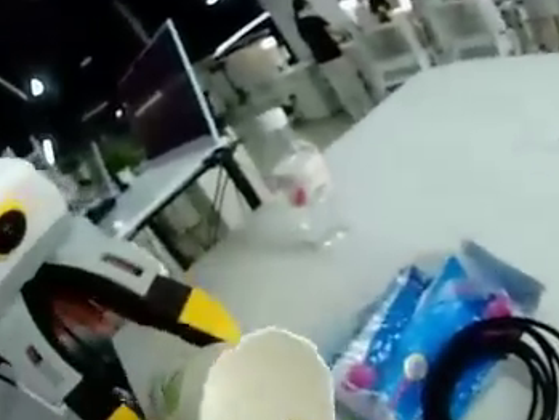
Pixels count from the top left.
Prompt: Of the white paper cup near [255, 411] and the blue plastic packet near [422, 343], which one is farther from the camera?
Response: blue plastic packet

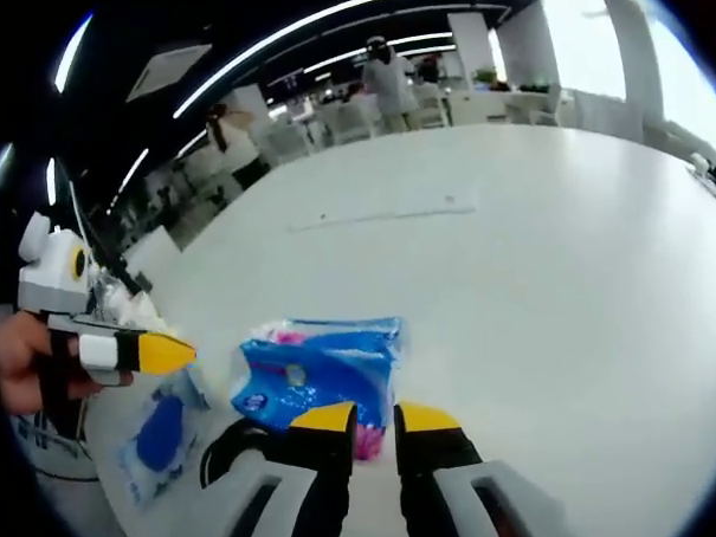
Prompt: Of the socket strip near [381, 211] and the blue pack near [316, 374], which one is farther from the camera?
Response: socket strip

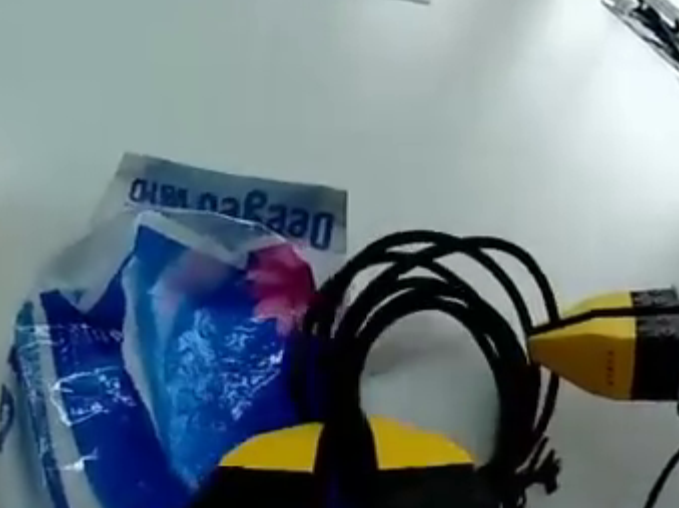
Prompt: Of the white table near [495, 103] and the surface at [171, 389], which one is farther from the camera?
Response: white table near [495, 103]

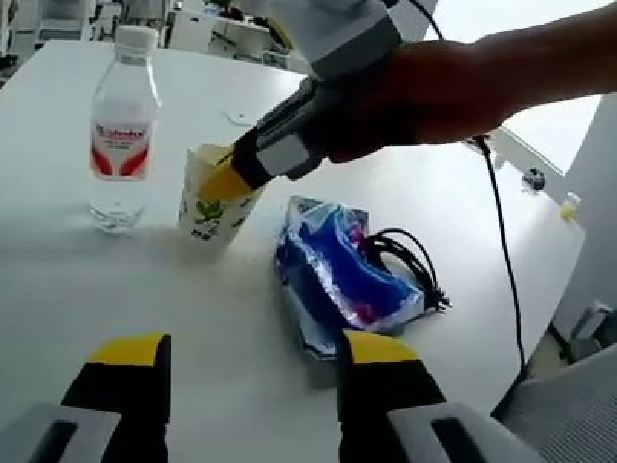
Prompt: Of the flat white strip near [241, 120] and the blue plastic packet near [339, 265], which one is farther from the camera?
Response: flat white strip

